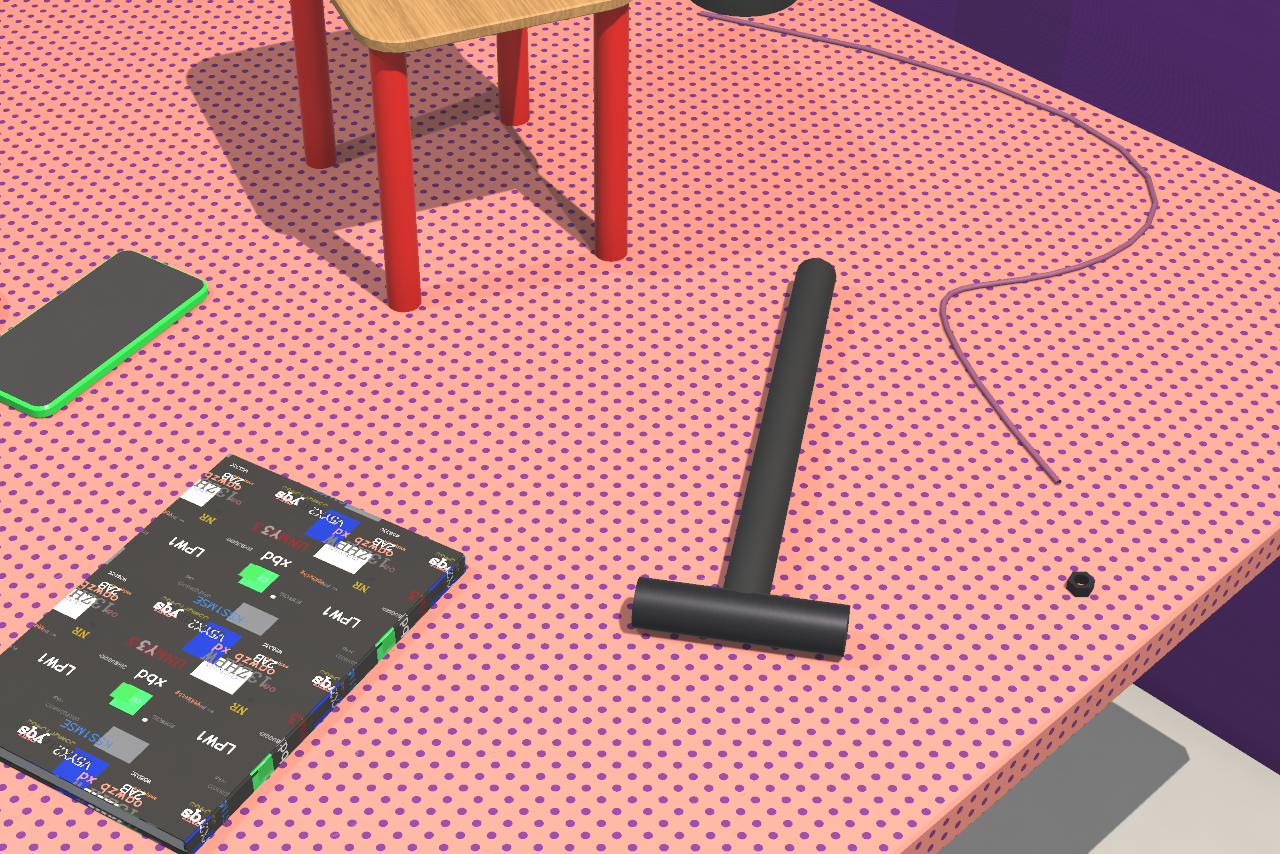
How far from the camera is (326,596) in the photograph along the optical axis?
1233mm

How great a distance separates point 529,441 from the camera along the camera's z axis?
53.15 inches

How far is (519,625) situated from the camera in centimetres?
123.6

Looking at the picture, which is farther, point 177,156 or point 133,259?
point 177,156

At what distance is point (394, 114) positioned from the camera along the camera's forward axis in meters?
1.35

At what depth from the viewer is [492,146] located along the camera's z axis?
1.58m

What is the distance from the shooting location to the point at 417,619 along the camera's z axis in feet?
4.05

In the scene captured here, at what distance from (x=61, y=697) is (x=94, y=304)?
1.095 ft

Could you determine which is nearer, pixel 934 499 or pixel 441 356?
pixel 934 499

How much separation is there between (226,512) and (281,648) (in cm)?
11.1

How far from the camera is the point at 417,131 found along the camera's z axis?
5.245ft

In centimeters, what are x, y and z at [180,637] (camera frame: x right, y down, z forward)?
(-23.5, 10.7, 120.9)

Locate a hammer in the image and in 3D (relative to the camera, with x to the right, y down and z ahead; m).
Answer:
[764,511], at (0.067, 0.045, 1.268)

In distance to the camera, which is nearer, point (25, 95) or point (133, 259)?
point (133, 259)

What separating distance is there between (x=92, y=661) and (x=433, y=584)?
17.8cm

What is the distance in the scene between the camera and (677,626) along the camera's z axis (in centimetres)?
121.7

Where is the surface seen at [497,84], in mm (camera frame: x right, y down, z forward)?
(-99, -238, 1646)

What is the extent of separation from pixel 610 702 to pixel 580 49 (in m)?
0.64
